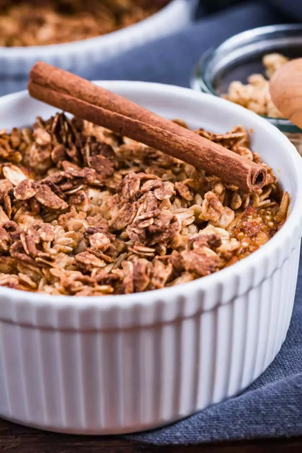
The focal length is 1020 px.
Prompt: Which is farther away in this picture, point (47, 230) or point (180, 108)?
Response: In terms of distance to the camera, between point (47, 230) and point (180, 108) the larger belongs to point (180, 108).

Prompt: What is the depth value of the cinnamon stick at (140, 125)?
Response: The depth of the cinnamon stick at (140, 125) is 29.8 cm.

Prompt: Roughly how far is the cinnamon stick at (140, 125) from point (180, 108) in the actual scene?
Response: The cinnamon stick at (140, 125) and point (180, 108) are 2.2 cm apart.

Prompt: From where this photo was taken, how far away is point (213, 112)?
Response: The range from the camera to point (213, 112) is 31.0 cm.

Prompt: Could you estimate how far point (90, 115) is from the camera?
Response: In camera coordinates, point (90, 115) has a depth of 30.6 cm.

Prompt: Let me check the distance from point (90, 115) to point (47, 230).
Response: Measured point to point, point (90, 115) and point (47, 230) are 4.9 cm apart.

